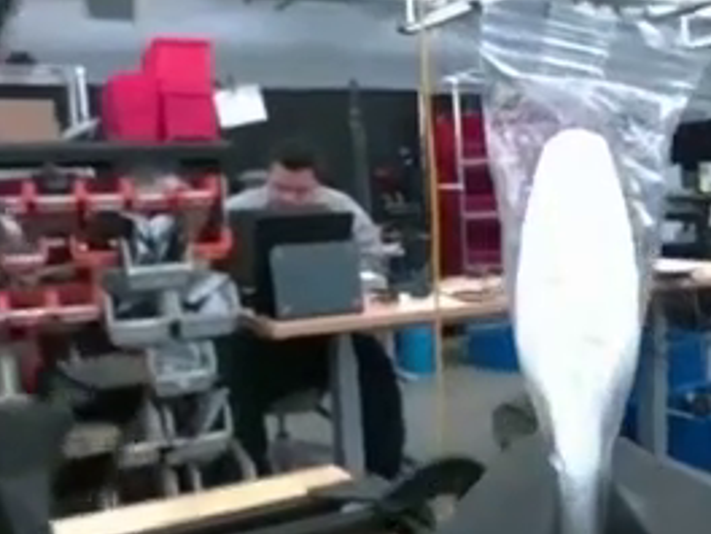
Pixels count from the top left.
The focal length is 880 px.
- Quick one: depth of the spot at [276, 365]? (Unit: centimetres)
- 244 cm
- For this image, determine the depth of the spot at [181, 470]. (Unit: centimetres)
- 220 cm
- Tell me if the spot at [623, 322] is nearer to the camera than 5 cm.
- Nope
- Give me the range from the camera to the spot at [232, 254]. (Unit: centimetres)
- 225 cm
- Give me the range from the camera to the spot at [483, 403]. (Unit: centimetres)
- 355 cm
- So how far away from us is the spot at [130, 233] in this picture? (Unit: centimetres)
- 213 cm
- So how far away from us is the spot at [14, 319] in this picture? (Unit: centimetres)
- 205 cm
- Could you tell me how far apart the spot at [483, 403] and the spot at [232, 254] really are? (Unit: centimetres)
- 165 cm
